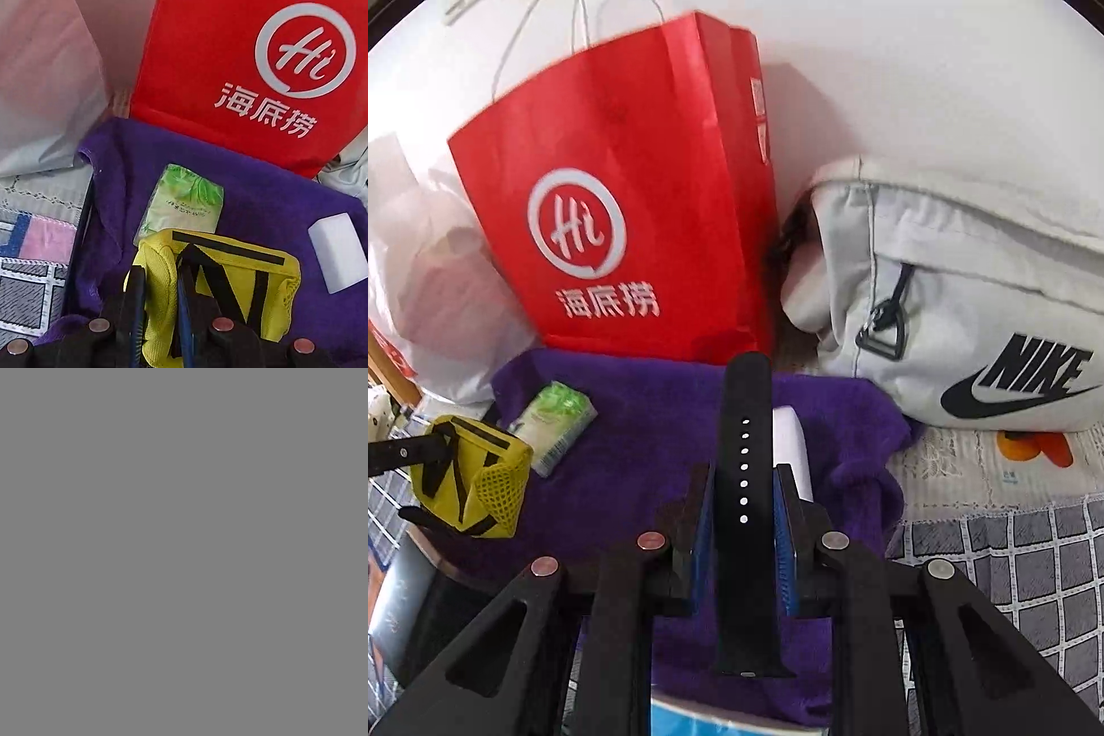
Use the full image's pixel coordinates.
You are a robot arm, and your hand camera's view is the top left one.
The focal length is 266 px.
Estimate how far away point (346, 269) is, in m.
0.220
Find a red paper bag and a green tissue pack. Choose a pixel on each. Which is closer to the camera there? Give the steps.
Red paper bag: pixel (270, 14), depth ≈ 13.0 cm
Green tissue pack: pixel (184, 200), depth ≈ 21.0 cm
Compare the depths: 13.0 < 21.0
Closer: red paper bag
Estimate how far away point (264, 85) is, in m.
0.182
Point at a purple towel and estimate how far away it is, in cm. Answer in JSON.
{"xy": [270, 200], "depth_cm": 26.2}
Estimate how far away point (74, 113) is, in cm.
18.8
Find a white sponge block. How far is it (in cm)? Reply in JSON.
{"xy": [337, 252], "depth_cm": 22.9}
